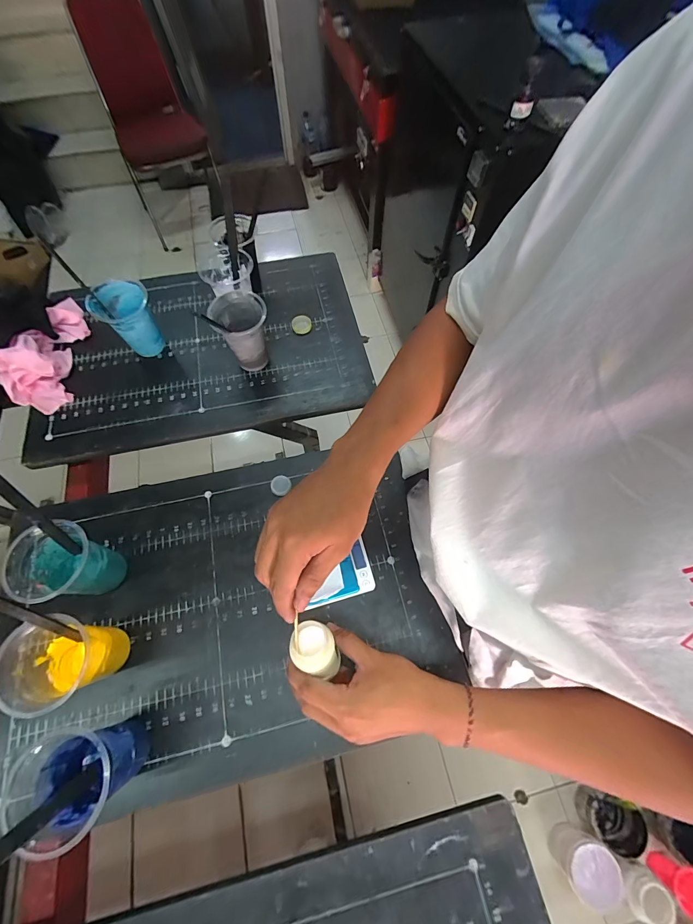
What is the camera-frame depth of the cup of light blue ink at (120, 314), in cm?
62.8
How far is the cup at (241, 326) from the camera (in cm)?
61.0
